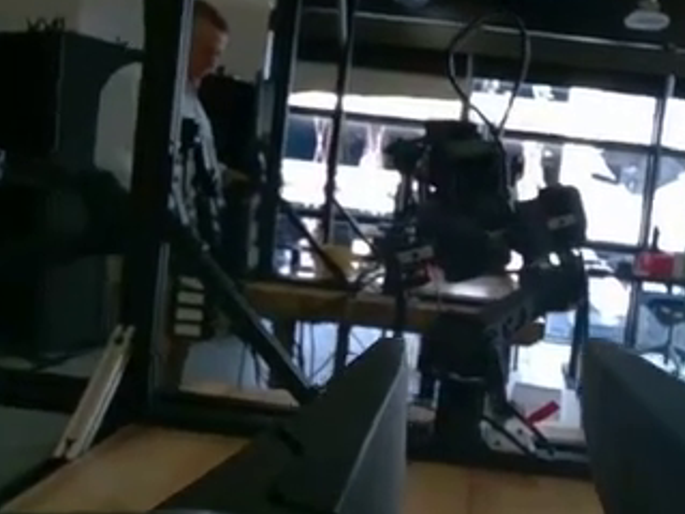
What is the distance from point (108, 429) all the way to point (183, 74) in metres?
0.389

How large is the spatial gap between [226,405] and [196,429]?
47 millimetres

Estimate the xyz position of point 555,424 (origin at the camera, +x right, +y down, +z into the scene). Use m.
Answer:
(0.254, 0.200, 0.811)

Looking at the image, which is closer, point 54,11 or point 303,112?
point 54,11

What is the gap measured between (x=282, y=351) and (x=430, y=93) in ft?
13.210

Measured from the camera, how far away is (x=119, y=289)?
79.7cm

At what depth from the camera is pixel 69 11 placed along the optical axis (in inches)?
145.84

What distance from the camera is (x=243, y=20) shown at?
3.712m

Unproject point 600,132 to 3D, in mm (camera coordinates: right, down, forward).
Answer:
(1655, -803, 4326)

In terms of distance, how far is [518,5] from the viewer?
4476mm

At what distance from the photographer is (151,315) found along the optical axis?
0.793 m

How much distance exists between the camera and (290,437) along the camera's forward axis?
0.075 metres

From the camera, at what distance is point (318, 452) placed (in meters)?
0.071

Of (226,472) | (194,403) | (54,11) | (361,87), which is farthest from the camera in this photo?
(361,87)

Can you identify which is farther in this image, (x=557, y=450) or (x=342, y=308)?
(x=342, y=308)

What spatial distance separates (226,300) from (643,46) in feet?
14.041

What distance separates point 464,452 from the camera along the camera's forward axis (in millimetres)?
749

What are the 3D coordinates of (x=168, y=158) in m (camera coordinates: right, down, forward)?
(-0.182, -0.106, 0.781)

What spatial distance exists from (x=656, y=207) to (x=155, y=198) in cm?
405.2

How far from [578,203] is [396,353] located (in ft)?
1.775

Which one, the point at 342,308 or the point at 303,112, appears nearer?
the point at 342,308

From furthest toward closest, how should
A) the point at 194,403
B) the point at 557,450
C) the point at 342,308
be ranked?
1. the point at 342,308
2. the point at 194,403
3. the point at 557,450

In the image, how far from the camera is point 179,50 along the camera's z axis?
776mm
